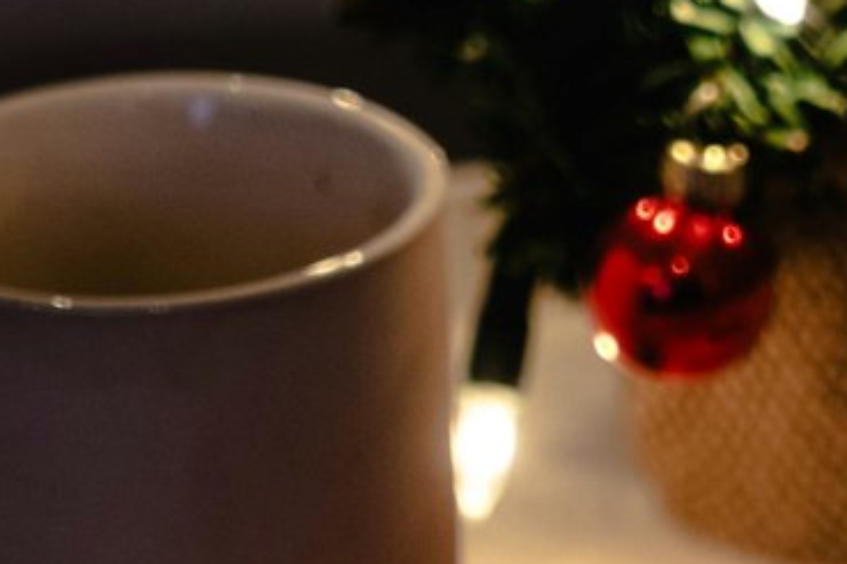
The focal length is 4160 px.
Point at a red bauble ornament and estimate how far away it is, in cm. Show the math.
Location: (682, 271)
Edge pixels: (662, 374), (708, 145)
Span in the image = √((708 - 662)² + (374 - 145)²) = 234 px
Physical span ≈ 3.9 cm
Depth = focal length × physical span / span in the image = 4160 × 3.9 / 234 = 69.3 cm
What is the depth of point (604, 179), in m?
0.720
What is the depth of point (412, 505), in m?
0.654
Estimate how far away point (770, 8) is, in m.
0.692
